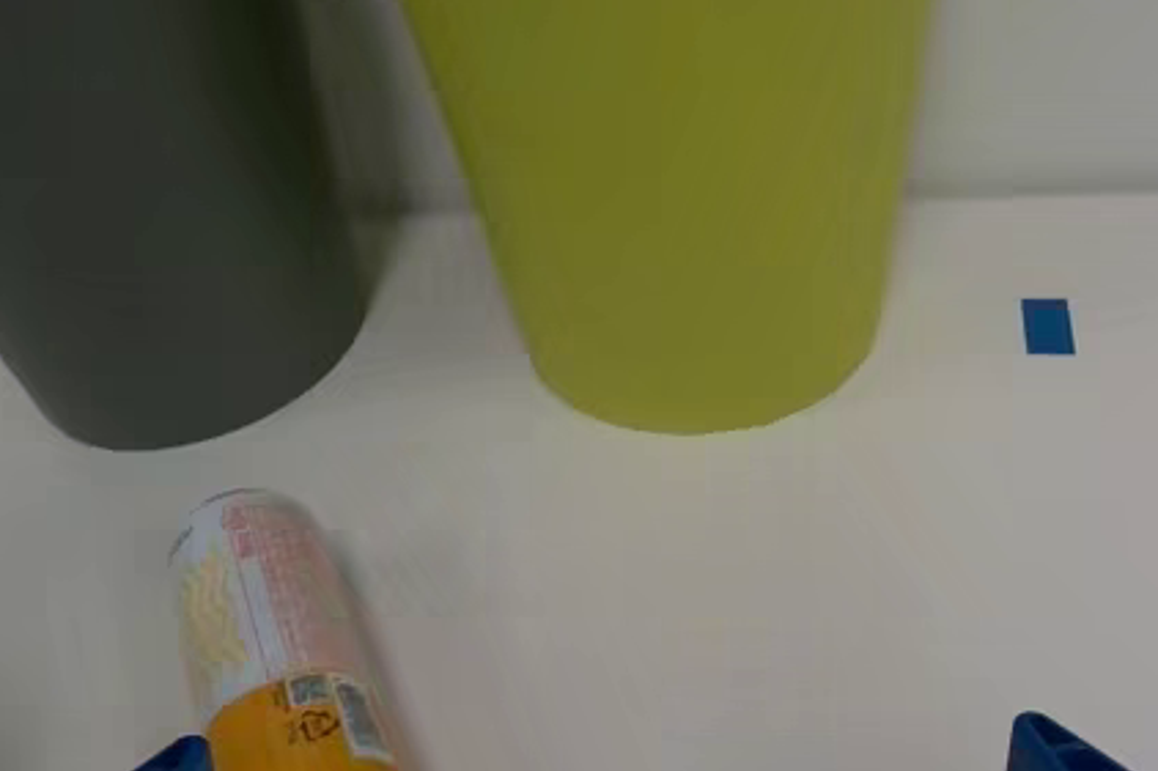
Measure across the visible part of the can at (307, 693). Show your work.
True size: about 4.7 cm
Opposite edges: (202, 720), (369, 678)
Size in pixels = sqrt((369 - 202)^2 + (720 - 678)^2) = 172 px
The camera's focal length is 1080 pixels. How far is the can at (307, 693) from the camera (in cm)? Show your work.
Distance = focal length * true size / size in pixels = 1080 * 4.7 / 172 = 29.5 cm
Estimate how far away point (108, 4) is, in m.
0.339
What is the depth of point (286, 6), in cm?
41.1
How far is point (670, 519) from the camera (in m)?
0.396
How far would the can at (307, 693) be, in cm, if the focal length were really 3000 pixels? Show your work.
Distance = focal length * true size / size in pixels = 3000 * 4.7 / 172 = 82.0 cm
